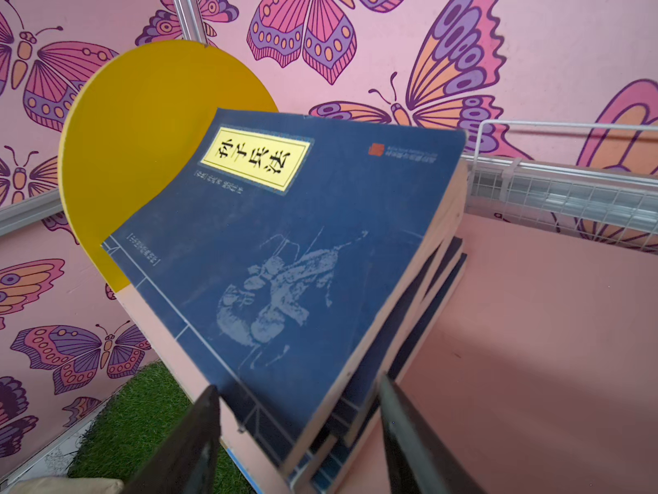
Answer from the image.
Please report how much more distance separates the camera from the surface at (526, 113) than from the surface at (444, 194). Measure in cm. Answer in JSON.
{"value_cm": 16.4}

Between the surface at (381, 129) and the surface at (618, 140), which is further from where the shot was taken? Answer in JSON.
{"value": "surface at (618, 140)"}

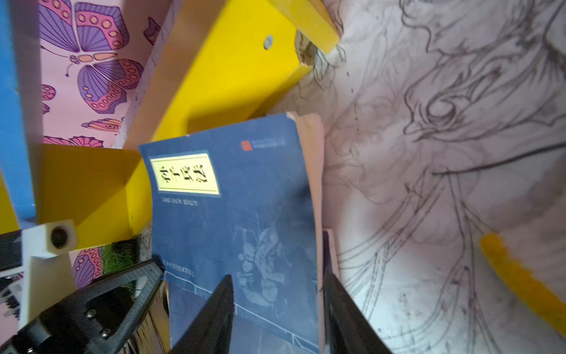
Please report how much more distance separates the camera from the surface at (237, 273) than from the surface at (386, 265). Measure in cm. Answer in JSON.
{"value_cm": 3.7}

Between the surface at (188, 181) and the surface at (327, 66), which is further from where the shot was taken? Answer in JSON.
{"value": "surface at (188, 181)"}

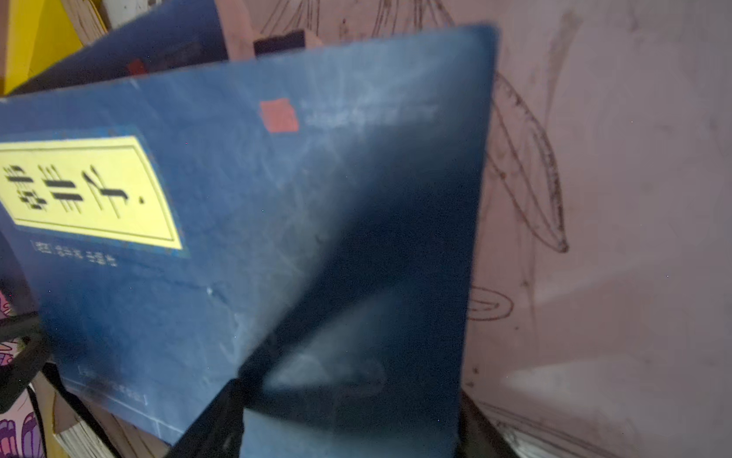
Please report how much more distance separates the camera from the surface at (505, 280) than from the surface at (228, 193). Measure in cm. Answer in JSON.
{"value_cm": 2.1}

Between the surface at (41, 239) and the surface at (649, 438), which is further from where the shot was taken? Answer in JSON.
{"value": "surface at (41, 239)"}

